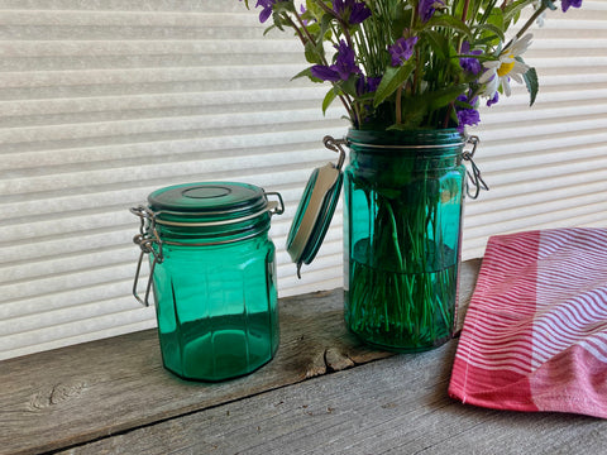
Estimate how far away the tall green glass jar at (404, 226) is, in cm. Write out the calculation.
Opposite edges: (404, 131), (404, 351)
Actual size ≈ 25.6 cm
Size in pixels = 351 - 131 = 220 px
Focal length ≈ 460 px
Depth = focal length · actual size / size in pixels = 460 · 25.6 / 220 = 53.5 cm
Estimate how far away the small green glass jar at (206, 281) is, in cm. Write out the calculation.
Opposite edges: (206, 181), (206, 381)
Actual size ≈ 23.2 cm
Size in pixels = 381 - 181 = 200 px
Depth = focal length · actual size / size in pixels = 460 · 23.2 / 200 = 53.4 cm
